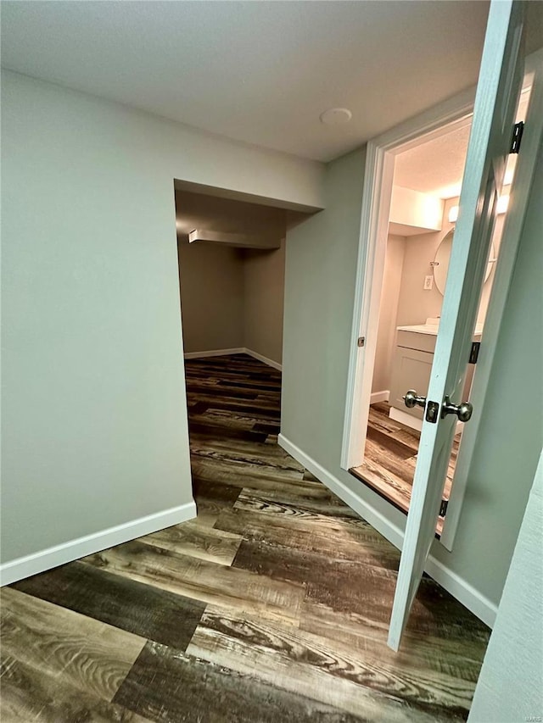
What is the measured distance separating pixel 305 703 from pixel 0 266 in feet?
6.23

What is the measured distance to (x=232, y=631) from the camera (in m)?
1.18

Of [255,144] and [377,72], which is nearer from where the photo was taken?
[377,72]

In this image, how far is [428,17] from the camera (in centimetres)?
80

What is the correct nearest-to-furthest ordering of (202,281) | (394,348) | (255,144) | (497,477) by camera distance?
1. (497,477)
2. (255,144)
3. (394,348)
4. (202,281)

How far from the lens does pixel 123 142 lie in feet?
4.12

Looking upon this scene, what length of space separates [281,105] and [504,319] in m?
1.21

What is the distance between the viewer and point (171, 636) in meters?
1.16

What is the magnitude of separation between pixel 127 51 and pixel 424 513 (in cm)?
177

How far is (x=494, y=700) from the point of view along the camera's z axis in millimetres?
666

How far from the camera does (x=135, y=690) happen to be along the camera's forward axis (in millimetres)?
1003

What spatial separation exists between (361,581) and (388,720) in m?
0.47

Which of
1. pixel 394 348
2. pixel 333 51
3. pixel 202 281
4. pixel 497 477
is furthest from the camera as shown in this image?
pixel 202 281

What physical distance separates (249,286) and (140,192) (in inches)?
186

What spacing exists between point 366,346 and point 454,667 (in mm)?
1389

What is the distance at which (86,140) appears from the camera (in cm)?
119

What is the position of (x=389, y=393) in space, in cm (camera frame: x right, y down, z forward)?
(119, 32, 295)

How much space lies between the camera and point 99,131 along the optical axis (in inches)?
47.5

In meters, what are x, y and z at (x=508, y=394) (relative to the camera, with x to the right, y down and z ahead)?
(0.89, 0.12, 1.11)

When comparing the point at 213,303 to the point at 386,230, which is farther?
the point at 213,303

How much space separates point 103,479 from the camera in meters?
1.49

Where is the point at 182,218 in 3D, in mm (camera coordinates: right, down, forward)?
(-982, -1589, 3258)

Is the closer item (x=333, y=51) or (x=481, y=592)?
(x=333, y=51)
